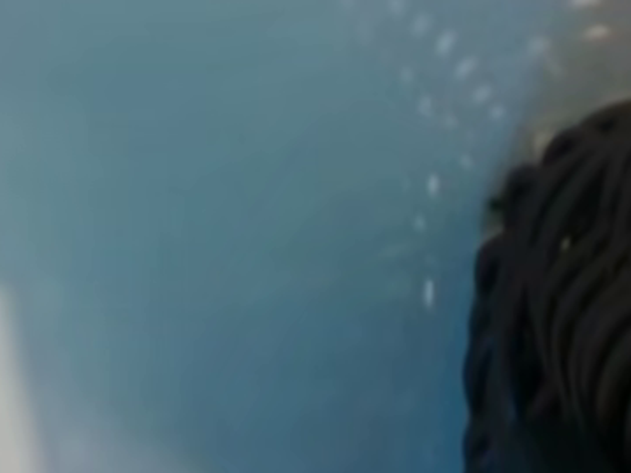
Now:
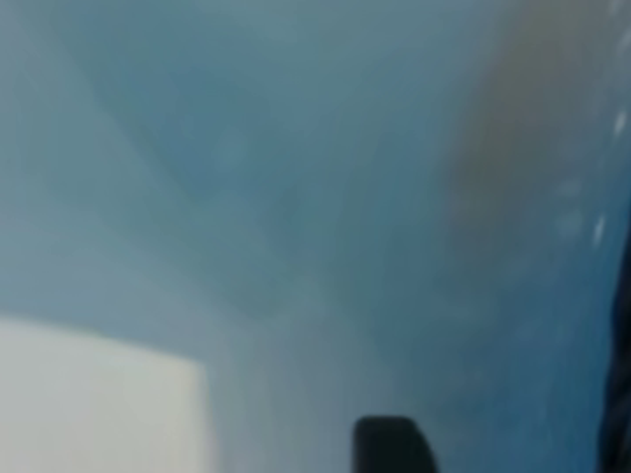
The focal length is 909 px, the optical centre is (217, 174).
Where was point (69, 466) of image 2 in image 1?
out of view
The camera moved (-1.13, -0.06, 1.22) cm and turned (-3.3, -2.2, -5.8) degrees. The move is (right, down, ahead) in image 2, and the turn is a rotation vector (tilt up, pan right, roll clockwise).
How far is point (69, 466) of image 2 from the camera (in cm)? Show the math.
In image 1: out of view, so can't triangulate
Depth by eye ≈ 12.2 cm
